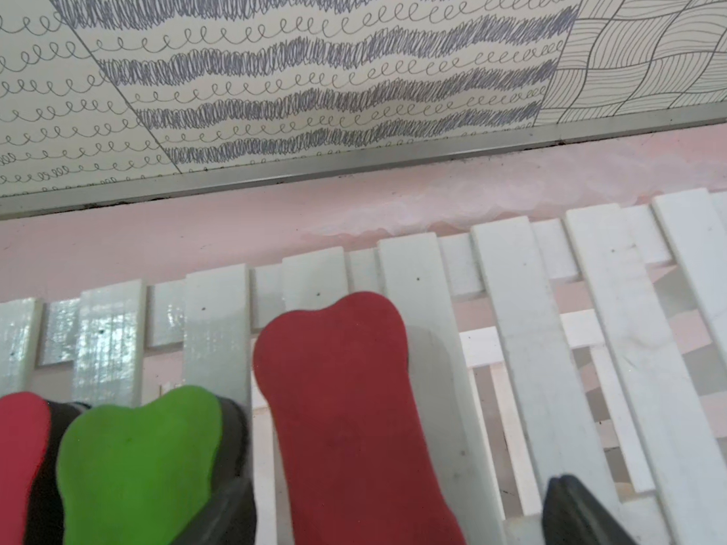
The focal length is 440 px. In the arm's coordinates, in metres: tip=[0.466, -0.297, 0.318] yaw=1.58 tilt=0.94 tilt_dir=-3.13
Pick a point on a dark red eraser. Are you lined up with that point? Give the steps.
Dark red eraser: at (365, 463)
Going straight down, the gripper lands at: (400, 502)
Offset right in the picture ≈ -0.008 m
Offset up in the picture ≈ 0.007 m
Picture right, in the arm's axes = (cos(yaw), sin(yaw)) = (cos(1.58), sin(1.58)) = (-0.009, 1.000)
Picture up, in the arm's axes = (-sin(yaw), cos(yaw)) = (-1.000, -0.009)
Move = offset right × picture right + offset up × picture up = -0.008 × (-0.009, 1.000) + 0.007 × (-1.000, -0.009) = (-0.007, -0.008) m
New position = tip + move = (0.466, -0.297) + (-0.007, -0.008) = (0.459, -0.305) m
Distance to move = √((-0.007)² + (-0.008)²) = 0.011 m
Lined up (within 0.02 m)? 0.011 < 0.02, so yes
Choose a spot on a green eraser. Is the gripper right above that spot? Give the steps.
Green eraser: at (131, 504)
Going straight down, the gripper lands at: (400, 502)
Offset right in the picture ≈ -0.058 m
Offset up in the picture ≈ 0.000 m
Picture right, in the arm's axes = (cos(yaw), sin(yaw)) = (cos(1.58), sin(1.58)) = (-0.009, 1.000)
Picture up, in the arm's axes = (-sin(yaw), cos(yaw)) = (-1.000, -0.009)
Move = offset right × picture right + offset up × picture up = -0.058 × (-0.009, 1.000) + 0.000 × (-1.000, -0.009) = (0.001, -0.058) m
New position = tip + move = (0.466, -0.297) + (0.001, -0.058) = (0.467, -0.355) m
Distance to move = √(0.001² + (-0.058)²) = 0.058 m
Lined up (within 0.02 m)? 0.058 ≥ 0.02, so no
